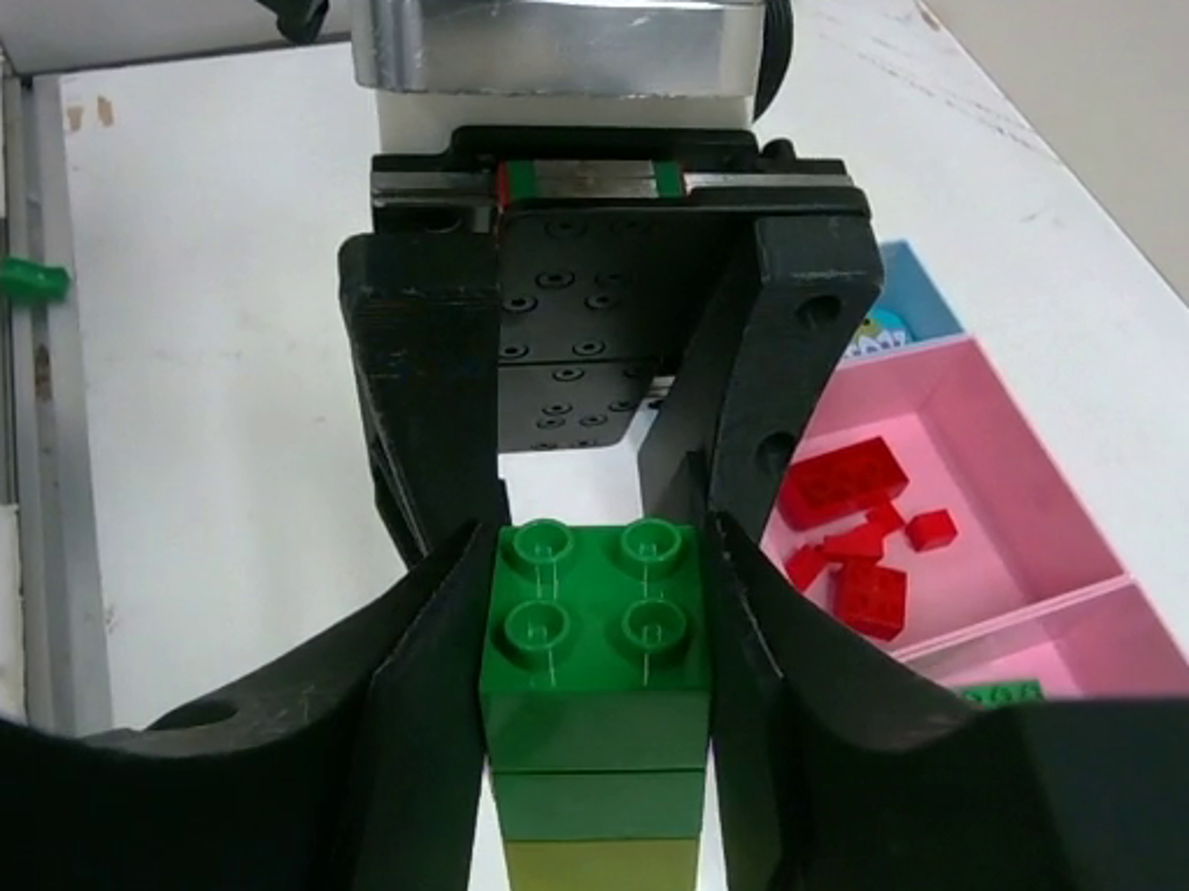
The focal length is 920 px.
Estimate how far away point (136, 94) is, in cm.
62.9
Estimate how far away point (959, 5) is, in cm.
77.1
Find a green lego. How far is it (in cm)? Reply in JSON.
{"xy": [596, 673], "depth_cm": 12.3}
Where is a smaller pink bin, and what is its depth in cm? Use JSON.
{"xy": [1027, 550], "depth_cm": 49.0}
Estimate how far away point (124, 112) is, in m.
0.618
